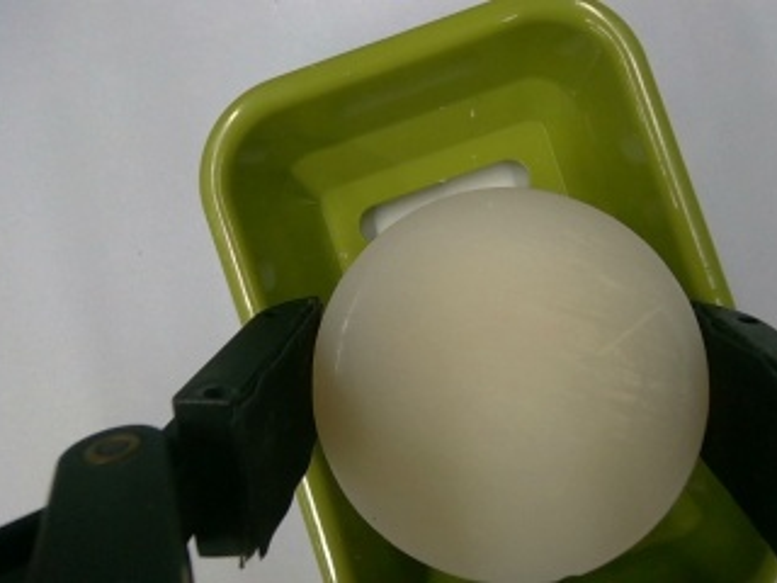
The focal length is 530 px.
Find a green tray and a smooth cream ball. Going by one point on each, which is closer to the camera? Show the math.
Green tray: pixel (511, 83), depth ≈ 12.1 cm
Smooth cream ball: pixel (511, 358), depth ≈ 7.4 cm
Comparison: 7.4 < 12.1
Answer: smooth cream ball
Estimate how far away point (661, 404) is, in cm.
7.5
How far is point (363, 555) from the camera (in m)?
0.107
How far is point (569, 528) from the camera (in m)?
0.074
